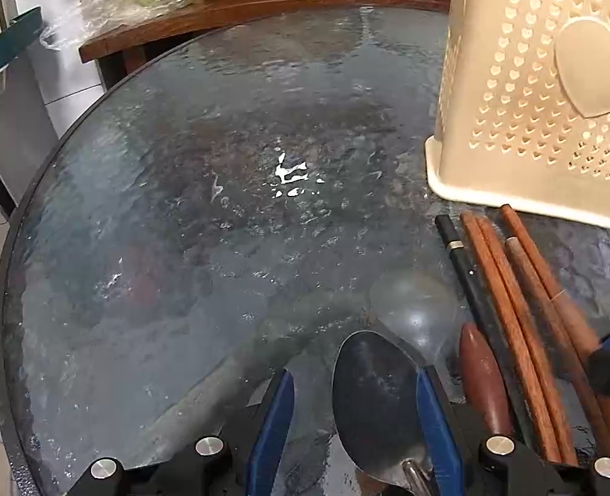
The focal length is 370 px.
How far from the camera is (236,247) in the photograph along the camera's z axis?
185 millimetres

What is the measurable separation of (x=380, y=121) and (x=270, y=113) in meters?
0.08

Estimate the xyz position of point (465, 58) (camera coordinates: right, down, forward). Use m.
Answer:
(0.066, -0.084, 0.134)

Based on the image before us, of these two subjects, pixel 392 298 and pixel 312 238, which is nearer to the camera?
pixel 392 298

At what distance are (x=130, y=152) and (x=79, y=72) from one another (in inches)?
24.13

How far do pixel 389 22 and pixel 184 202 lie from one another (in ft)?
1.35

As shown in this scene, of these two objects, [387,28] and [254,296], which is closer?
[254,296]

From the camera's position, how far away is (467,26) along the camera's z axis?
123 millimetres

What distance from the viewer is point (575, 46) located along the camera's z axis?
0.351 feet

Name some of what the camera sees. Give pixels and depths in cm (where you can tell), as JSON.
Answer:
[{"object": "glass table", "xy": [214, 237]}, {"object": "ladle-like clear spoon", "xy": [412, 308]}, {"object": "metal spoon", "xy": [375, 411]}, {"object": "cream holder", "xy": [568, 74], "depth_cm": 11.8}]

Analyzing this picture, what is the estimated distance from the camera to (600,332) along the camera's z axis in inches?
5.29

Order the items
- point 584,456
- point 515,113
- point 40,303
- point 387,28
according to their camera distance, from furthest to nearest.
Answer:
1. point 387,28
2. point 40,303
3. point 515,113
4. point 584,456

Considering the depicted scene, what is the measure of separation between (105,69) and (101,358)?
744 mm

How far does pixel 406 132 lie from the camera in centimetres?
24.3

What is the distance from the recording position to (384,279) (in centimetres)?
16.5

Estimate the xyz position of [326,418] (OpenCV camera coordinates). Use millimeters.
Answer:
(7, 63, 128)

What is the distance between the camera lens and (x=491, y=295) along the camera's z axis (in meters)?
0.15

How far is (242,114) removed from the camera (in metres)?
0.27
